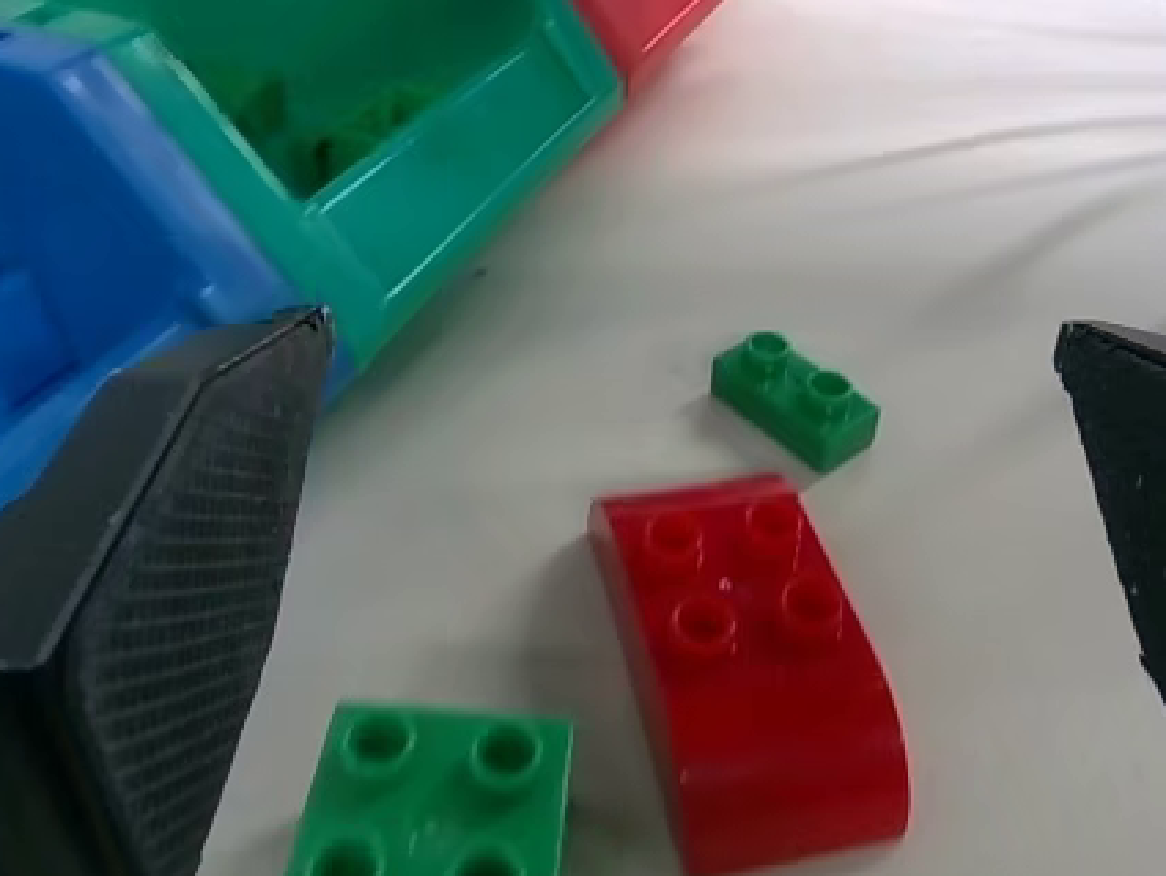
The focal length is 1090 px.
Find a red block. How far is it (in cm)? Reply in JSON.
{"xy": [766, 698], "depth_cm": 14.1}
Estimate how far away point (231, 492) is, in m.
0.077
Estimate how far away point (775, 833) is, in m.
0.138
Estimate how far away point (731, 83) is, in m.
0.336
